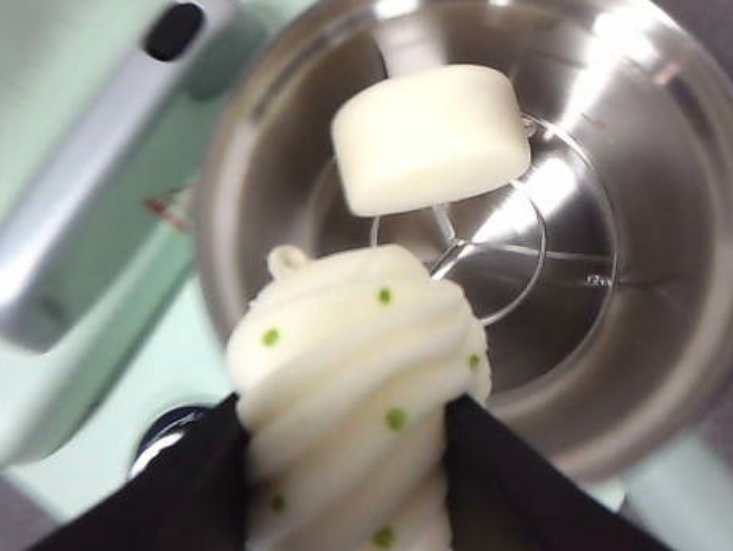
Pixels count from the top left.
[request] Work out how far the spot at <265, 121> is from the camera's viewpoint.
[reply] Approx. 219 mm
[request] distance the spot at <341, 290> and the spot at <212, 170>
[reply] Approx. 107 mm
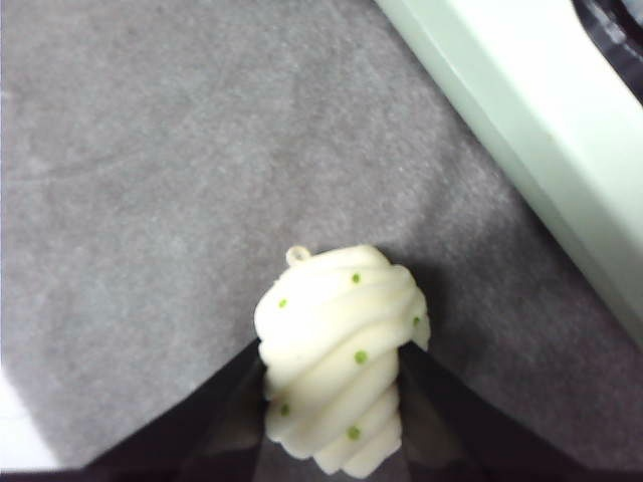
[request] Work out how far the pleated bun at <341, 351> is from the camera's viewpoint.
[reply] Approx. 101 mm
[request] distance the spot at <431, 387> and the pleated bun at <341, 351>
[reply] Approx. 21 mm
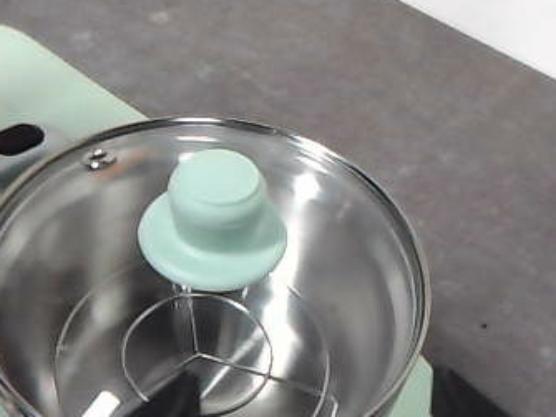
[request] Work out how far the spot at <435, 88> is from the camera's viewpoint.
[reply] Approx. 619 mm
[request] distance the spot at <321, 351> and the spot at <435, 88>
[reply] Approx. 364 mm
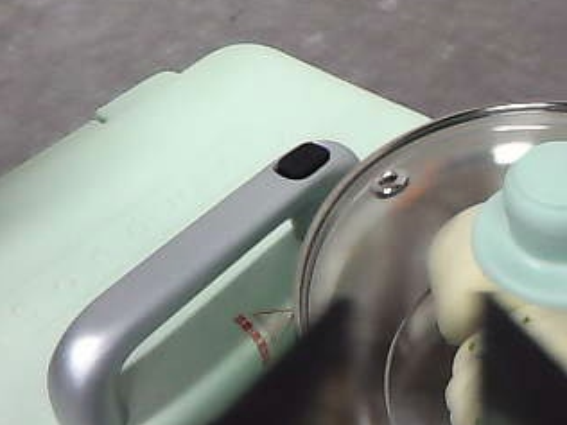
[request] Work out how far the green knob at <558, 223> is from the camera's viewpoint.
[reply] Approx. 207 mm
[request] distance the green knob at <558, 223> and the spot at <171, 97>
[reply] Approx. 265 mm
